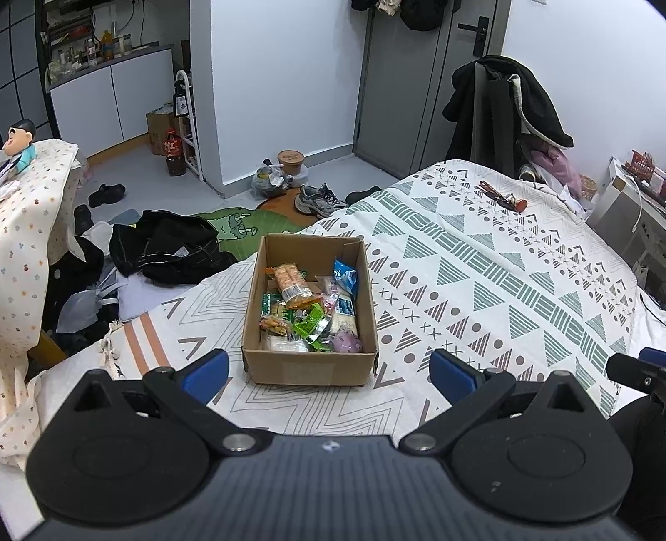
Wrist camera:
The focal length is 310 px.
Along the viewing direction, how far away is pixel x=550, y=154? Roughly 81 cm
distance from pixel x=157, y=43 to pixel x=324, y=162? Roughly 194 cm
Find the real distance, not the image one, between pixel x=196, y=227 and pixel x=406, y=41. Roughly 138 cm
Need depth of pixel x=156, y=492 from the camera. Roughly 4 cm
Find the real distance, not the image one, between pixel x=550, y=154 and pixel x=156, y=492. Roughly 120 cm
How much distance separates the camera from pixel x=157, y=43? Roughly 176 cm
Pixel x=196, y=227 nearer to the lens than pixel x=319, y=127? True or false? True
